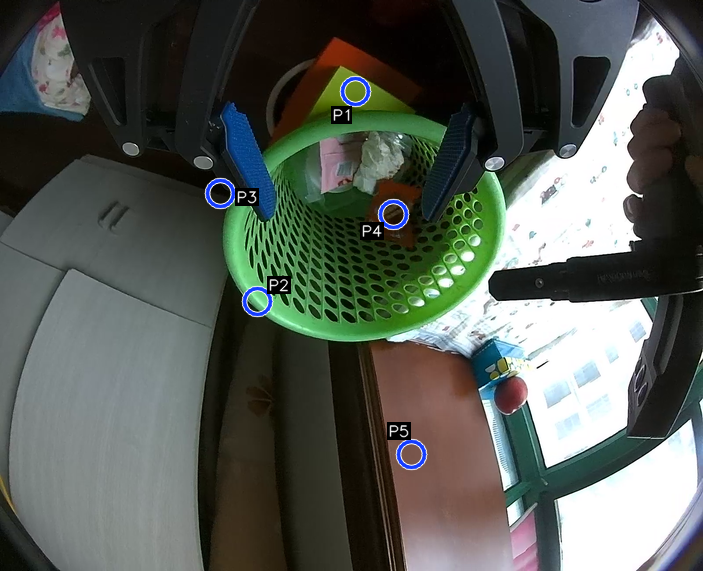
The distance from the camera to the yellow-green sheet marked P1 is 0.32 meters.
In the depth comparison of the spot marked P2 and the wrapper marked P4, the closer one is the spot marked P2.
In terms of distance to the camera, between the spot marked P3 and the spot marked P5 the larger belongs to the spot marked P3.
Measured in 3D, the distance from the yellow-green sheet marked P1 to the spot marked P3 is 0.63 meters.
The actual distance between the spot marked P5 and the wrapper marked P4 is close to 0.34 meters.
